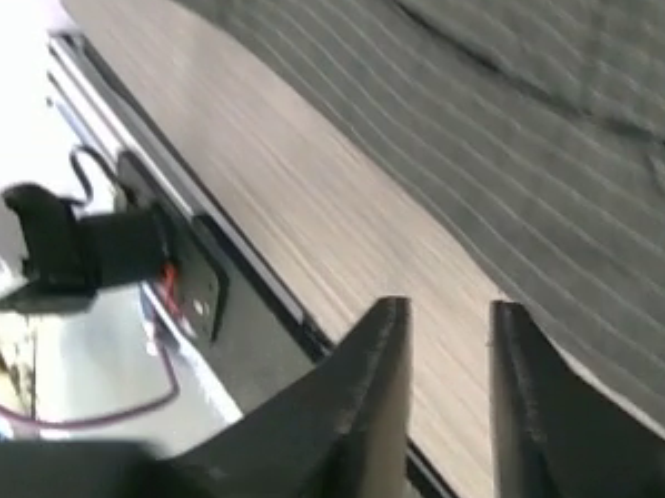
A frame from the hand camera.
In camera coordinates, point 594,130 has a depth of 32.9 centimetres.
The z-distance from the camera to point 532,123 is 35.5 centimetres.
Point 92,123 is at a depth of 84.6 centimetres.
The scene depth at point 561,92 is 34.1 centimetres.
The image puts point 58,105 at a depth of 91.5 centimetres.
